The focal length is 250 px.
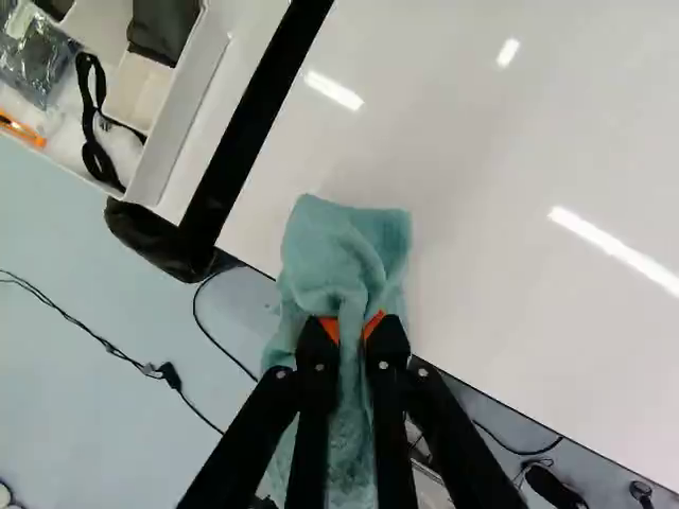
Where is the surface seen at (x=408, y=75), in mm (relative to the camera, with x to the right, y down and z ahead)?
(60, -188, 253)

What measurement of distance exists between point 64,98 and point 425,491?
2.883 feet

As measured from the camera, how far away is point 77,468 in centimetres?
126.0

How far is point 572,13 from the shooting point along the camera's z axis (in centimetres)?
23.6

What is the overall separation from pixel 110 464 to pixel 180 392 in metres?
0.612

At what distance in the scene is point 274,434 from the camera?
111 mm

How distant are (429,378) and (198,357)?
1300 mm

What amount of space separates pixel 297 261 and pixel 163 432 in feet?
5.143

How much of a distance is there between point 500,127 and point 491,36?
0.297 ft

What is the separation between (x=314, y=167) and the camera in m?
0.266

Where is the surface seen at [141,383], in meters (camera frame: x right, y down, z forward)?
(-0.977, 0.564, 1.177)

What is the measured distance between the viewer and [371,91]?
0.257m

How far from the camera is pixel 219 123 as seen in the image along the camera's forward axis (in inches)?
12.91

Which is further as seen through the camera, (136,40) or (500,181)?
(136,40)

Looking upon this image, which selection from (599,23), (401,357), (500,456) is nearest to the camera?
(401,357)

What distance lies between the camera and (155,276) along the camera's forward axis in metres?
1.134

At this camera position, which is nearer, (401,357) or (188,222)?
(401,357)

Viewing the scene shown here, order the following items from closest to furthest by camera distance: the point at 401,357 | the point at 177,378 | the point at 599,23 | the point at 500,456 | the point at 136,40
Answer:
1. the point at 401,357
2. the point at 599,23
3. the point at 136,40
4. the point at 500,456
5. the point at 177,378

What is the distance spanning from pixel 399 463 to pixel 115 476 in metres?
1.956

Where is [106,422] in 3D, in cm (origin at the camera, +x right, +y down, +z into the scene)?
(-119.9, 78.7, 121.5)

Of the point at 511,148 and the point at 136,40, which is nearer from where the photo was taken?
the point at 511,148

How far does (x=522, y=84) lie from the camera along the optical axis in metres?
0.243

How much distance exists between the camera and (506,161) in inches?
9.74
